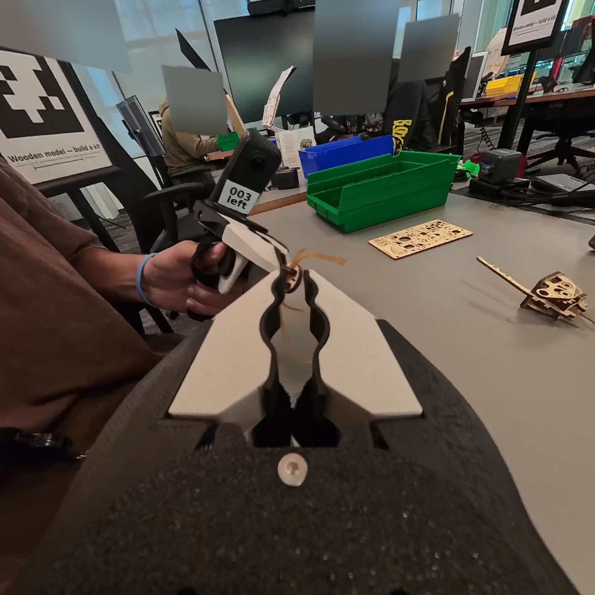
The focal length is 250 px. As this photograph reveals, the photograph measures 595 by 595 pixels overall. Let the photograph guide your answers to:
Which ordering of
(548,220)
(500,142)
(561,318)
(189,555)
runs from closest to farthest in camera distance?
(189,555) < (561,318) < (548,220) < (500,142)

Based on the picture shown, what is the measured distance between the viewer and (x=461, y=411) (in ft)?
0.210

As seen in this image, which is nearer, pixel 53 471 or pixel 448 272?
pixel 53 471

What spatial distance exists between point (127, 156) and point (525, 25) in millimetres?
1678

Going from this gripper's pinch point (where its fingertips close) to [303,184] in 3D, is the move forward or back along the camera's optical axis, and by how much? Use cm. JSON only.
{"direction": "forward", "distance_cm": 79.4}

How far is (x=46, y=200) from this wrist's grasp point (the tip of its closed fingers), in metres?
0.345

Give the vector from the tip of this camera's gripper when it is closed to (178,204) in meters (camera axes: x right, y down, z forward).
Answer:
(-1.017, -0.778, 1.981)

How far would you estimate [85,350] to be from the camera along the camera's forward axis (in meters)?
0.234

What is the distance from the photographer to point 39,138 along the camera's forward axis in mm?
438

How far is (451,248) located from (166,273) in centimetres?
44.8

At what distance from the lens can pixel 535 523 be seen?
158 mm

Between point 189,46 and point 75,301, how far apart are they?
233.3 cm

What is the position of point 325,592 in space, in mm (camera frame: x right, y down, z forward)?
(4, 43, 36)

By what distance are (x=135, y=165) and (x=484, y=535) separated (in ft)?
5.572

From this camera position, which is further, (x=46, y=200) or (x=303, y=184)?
(x=303, y=184)

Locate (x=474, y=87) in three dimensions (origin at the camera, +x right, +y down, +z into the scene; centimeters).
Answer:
(144.0, -170.8, 203.4)

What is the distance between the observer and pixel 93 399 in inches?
9.24

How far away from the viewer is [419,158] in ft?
2.105

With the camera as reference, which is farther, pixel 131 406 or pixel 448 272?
pixel 448 272

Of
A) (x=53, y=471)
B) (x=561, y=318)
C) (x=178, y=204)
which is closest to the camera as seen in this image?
(x=53, y=471)

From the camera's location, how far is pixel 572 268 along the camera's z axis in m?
0.342

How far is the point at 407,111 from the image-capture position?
1.168 metres

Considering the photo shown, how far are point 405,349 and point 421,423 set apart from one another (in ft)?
0.084

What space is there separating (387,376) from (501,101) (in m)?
3.029

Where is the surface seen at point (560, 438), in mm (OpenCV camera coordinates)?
(201, 108, 191)

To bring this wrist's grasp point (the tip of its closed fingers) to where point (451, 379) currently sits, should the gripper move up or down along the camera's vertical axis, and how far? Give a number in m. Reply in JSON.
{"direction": "down", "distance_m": 0.095}

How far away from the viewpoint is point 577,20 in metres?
4.522
